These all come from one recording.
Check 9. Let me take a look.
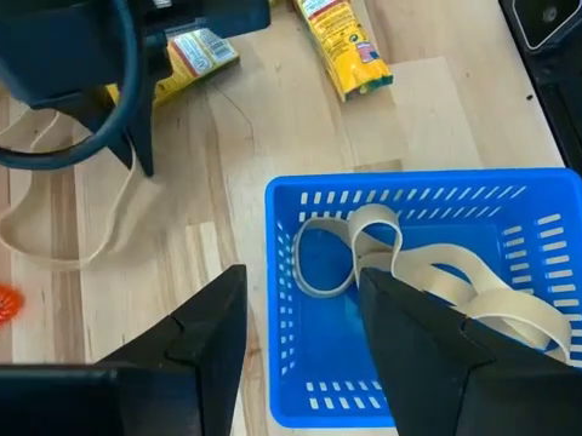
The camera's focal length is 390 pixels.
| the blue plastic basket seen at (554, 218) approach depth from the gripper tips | 8.9 cm. |
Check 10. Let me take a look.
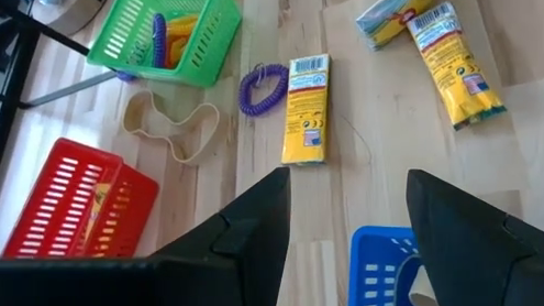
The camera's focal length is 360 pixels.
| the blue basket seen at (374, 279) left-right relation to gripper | Right. |
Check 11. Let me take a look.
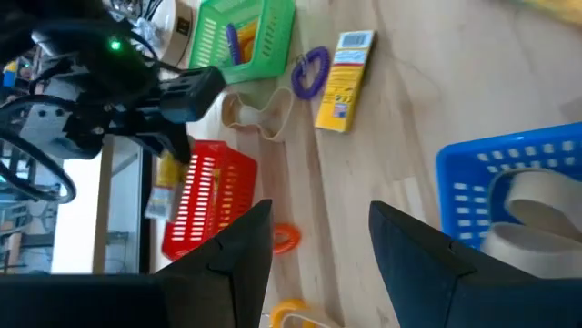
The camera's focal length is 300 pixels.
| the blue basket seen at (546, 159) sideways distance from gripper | 12.5 cm right. |
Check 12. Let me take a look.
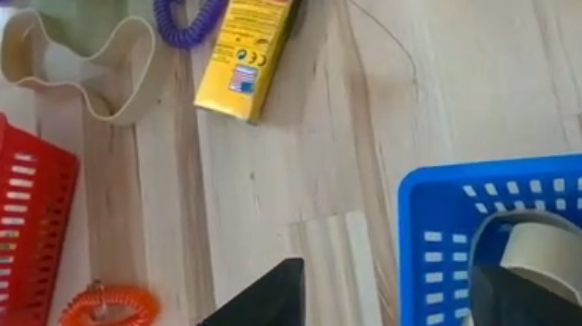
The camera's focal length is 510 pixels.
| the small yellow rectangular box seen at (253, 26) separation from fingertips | 18.4 cm. |
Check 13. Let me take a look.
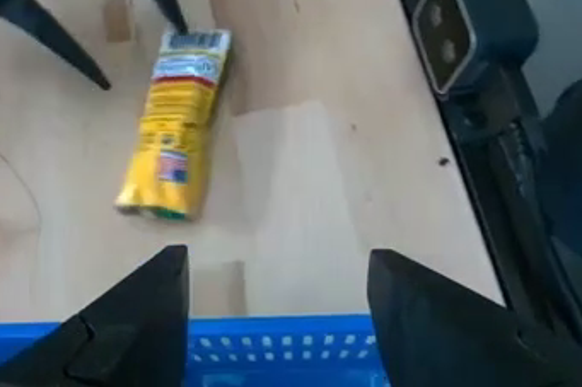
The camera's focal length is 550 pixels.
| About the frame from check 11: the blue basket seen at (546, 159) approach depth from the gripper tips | 5.2 cm. |
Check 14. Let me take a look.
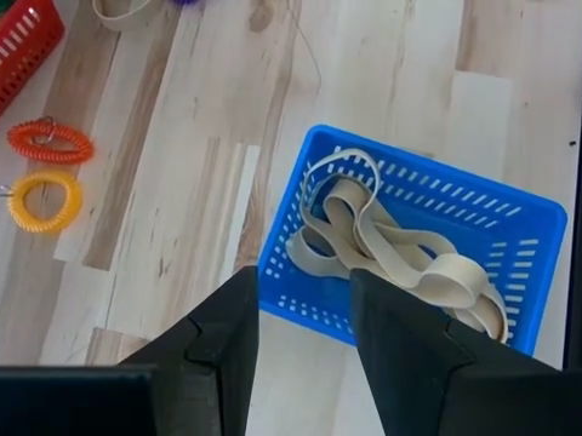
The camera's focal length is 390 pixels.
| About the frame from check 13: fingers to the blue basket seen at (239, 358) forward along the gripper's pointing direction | 8.1 cm. |
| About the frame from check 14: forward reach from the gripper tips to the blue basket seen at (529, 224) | 12.3 cm. |
